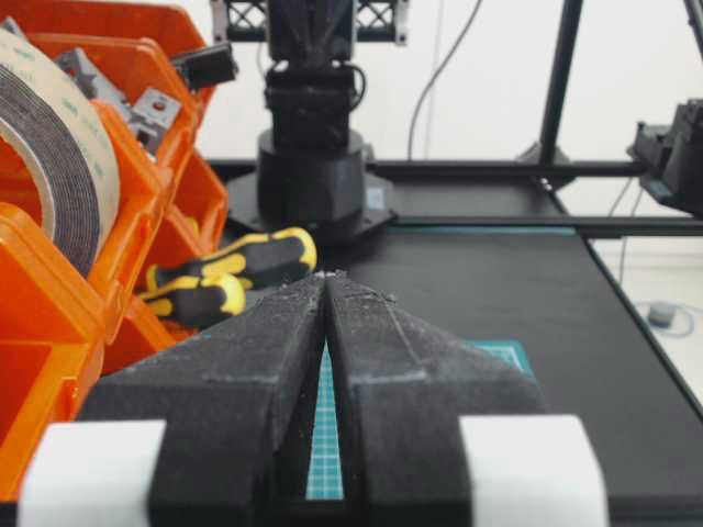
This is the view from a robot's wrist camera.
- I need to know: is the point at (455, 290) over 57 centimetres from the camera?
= yes
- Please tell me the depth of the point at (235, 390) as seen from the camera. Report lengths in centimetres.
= 8.4
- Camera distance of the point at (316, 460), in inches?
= 20.1
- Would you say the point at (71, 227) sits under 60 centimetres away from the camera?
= yes
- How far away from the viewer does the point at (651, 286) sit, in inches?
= 81.8
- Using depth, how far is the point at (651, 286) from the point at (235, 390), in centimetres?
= 220.8
